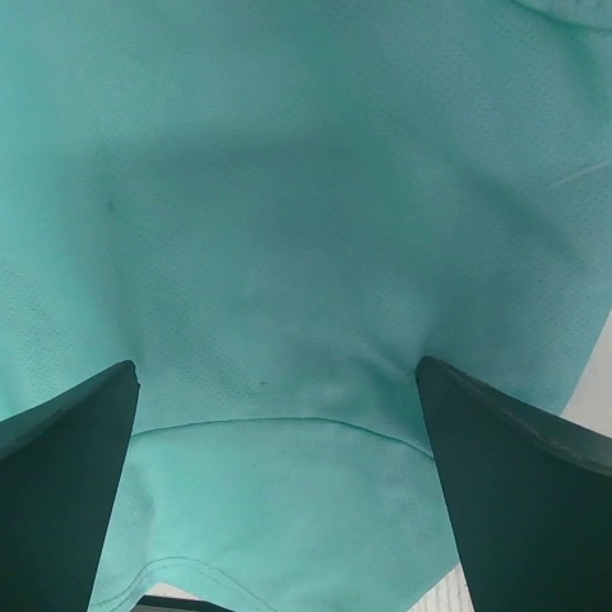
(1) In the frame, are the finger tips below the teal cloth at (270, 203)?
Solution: yes
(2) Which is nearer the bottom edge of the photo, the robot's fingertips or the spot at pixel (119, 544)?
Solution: the spot at pixel (119, 544)
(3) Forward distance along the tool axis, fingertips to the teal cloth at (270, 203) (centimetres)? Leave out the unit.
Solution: 3.3
